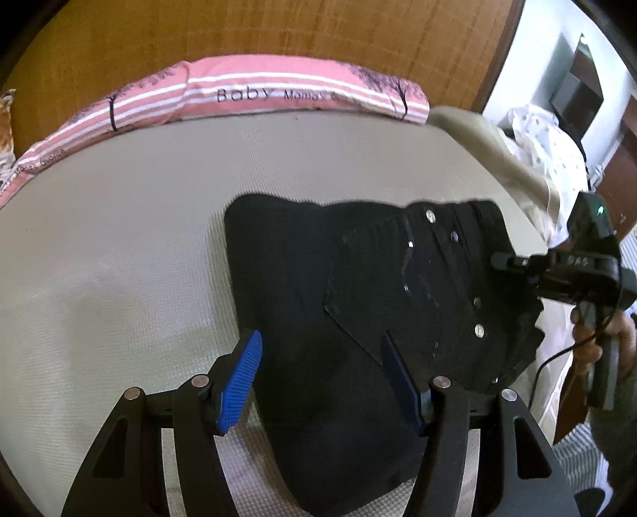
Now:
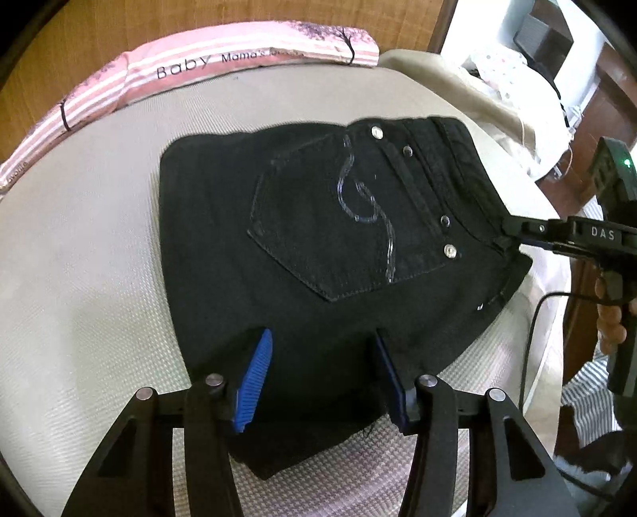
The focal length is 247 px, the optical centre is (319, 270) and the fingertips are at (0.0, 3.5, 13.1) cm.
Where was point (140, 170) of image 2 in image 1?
[199, 207]
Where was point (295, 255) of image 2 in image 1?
[366, 334]
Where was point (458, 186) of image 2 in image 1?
[488, 270]
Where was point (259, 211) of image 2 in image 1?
[334, 288]
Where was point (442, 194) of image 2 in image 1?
[476, 277]
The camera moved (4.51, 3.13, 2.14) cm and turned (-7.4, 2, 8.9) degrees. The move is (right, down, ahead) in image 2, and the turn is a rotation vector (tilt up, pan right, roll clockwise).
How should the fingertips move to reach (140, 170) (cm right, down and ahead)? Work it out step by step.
Same point in image 1: (199, 207)
Lens distortion: too large to triangulate
Depth by eye ≈ 19.0 cm
Right of the camera ≈ -18.6 cm
Down from the camera ≈ -10.4 cm
Offset = (right, down, depth) - fingertips = (-18.6, -10.4, 19.0) - (0.0, 3.5, 13.1) = (-18.6, -13.9, 5.9) cm
Would closing now pinch that exact spot? no
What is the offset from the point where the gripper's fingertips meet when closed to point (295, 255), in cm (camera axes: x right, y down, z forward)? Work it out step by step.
Same point in image 1: (366, 334)
Lens distortion: small
Corrected for the turn = (366, 334) rotated by (7.4, -2, -8.9) degrees = (363, 294)
Parallax in x = 363 - 295 = 68 px
Pixels from centre = 363 - 319 = 44 px
Depth = (focal length · move right - pixels from centre · move ahead) / parallax = (247 · 4.51 - 44 · 2.14) / 68 = (1113.97 - 94.16) / 68 = 1019.81 / 68 = 15.0 cm
Right of the camera = (x - centre x) · depth / focal length = (295 - 319) · 15.0 / 247 = -1.5 cm
Down from the camera = (y - centre y) · depth / focal length = (255 - 270) · 15.0 / 247 = -0.9 cm
Offset = (right, down, depth) - fingertips = (-1.5, -0.9, 15.0) - (0.0, 3.5, 13.1) = (-1.5, -4.4, 1.9) cm
Would closing now pinch that exact spot? no
